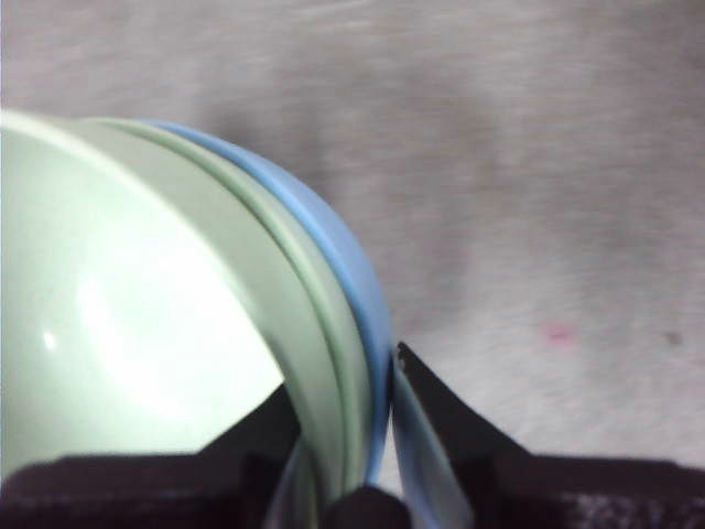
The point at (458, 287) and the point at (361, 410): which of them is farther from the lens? point at (458, 287)
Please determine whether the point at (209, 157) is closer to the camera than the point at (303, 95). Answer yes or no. yes
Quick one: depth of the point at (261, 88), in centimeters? 23.0
